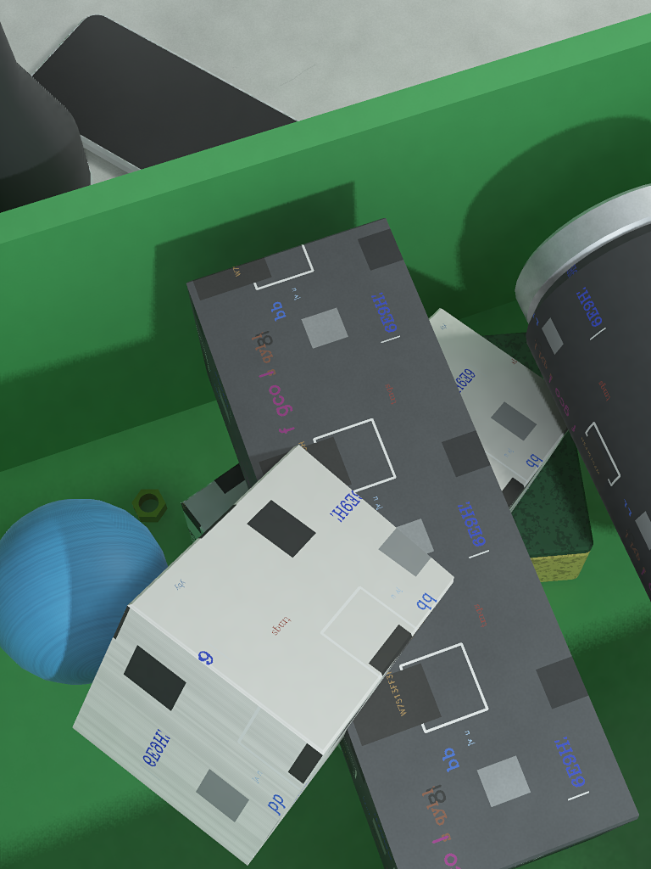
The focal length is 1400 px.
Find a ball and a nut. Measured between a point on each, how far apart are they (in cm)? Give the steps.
Ball: at (71, 585), depth: about 42.4 cm
Nut: at (146, 496), depth: about 60.8 cm
Difference across the image: about 1.9 cm
Depth difference = 60.8 - 42.4 = 18.4 cm
Distance = sqrt(difference across the image^2 + depth difference^2) = sqrt(1.9^2 + 18.4^2) = 18.5 cm
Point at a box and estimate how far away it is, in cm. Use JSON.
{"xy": [493, 650], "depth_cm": 42.6}
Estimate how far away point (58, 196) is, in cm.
47.8
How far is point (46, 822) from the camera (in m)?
0.56
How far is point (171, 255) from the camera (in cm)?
51.3
